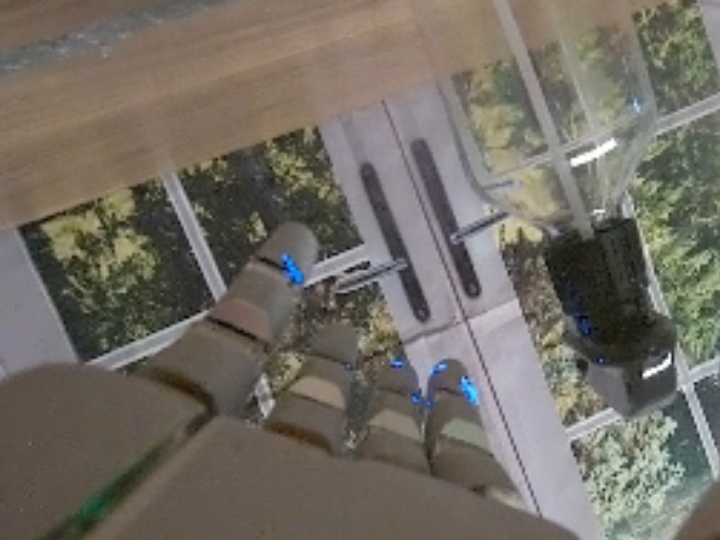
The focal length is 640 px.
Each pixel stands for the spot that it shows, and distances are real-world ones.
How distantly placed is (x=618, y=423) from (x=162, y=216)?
1.299 ft

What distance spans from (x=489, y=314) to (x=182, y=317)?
0.783 feet

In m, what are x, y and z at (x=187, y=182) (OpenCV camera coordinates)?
(-0.122, -0.060, 0.534)

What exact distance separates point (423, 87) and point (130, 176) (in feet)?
0.711

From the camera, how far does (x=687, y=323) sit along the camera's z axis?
50.4 cm

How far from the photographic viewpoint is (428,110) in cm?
51.3

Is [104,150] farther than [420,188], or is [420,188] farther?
[420,188]

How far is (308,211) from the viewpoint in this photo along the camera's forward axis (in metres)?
0.527

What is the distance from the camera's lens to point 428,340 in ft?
1.713

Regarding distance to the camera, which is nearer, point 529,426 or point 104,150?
point 104,150

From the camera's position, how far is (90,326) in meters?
0.545

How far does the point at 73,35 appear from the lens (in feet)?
0.874

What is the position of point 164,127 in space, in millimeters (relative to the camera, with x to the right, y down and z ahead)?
(-106, -74, 410)

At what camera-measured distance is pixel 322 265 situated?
0.527 meters

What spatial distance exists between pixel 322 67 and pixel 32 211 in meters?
0.240

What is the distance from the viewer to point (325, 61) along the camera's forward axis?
14.89 inches

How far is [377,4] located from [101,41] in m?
0.118

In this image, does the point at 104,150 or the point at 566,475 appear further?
the point at 566,475

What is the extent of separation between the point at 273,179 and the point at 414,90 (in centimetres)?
12.6

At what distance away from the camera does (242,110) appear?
0.425 metres

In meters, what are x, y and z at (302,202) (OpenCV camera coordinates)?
(-0.039, -0.047, 0.527)
